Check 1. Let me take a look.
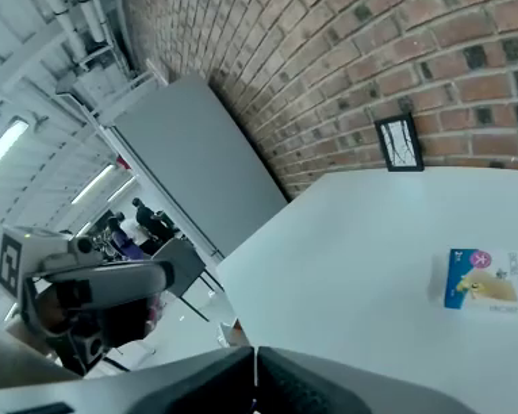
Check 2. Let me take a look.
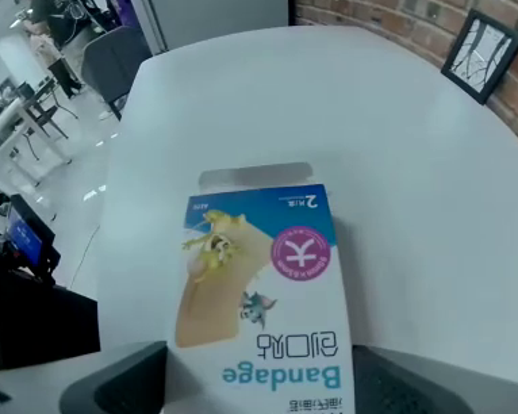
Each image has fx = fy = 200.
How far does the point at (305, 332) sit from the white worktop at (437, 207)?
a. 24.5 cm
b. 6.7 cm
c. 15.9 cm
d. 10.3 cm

c

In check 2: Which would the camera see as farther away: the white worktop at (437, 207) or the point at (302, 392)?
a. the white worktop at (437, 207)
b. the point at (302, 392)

a

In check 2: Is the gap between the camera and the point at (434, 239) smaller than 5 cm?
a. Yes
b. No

b

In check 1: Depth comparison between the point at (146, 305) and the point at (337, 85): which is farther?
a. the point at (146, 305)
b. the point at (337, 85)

b

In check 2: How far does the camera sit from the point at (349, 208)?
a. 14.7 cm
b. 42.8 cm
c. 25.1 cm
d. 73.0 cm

a

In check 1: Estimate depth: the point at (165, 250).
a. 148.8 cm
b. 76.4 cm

a

